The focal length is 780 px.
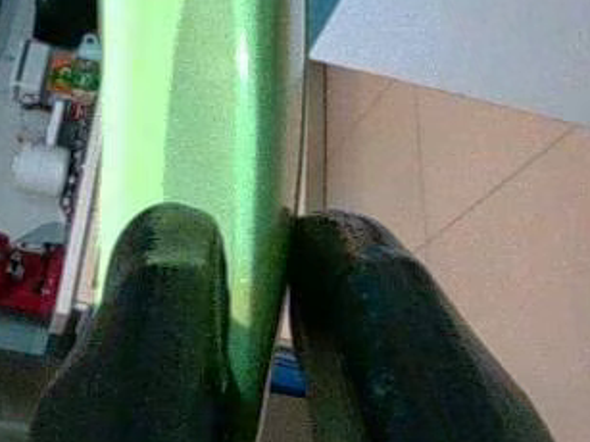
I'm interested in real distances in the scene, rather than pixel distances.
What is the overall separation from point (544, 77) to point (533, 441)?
0.58 metres

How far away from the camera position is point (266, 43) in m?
0.08

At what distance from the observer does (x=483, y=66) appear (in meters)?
0.59

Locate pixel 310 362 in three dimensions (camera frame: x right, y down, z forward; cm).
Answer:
(0.1, 1.5, 8.7)

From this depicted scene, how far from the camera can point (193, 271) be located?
0.256 ft

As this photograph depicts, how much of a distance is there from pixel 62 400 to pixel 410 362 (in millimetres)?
30

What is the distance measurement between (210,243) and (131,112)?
0.456ft

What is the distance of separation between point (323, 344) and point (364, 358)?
1.1 cm

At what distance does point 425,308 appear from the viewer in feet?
0.25

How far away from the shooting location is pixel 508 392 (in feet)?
0.23

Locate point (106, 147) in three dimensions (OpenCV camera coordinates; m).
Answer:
(-0.059, -0.023, 0.236)

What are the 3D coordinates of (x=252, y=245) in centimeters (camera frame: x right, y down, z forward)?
(-0.5, 0.3, 8.4)

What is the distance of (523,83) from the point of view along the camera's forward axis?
613mm

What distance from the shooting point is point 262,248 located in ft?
0.28

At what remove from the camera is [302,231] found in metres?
0.09

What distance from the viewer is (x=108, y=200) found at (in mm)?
237
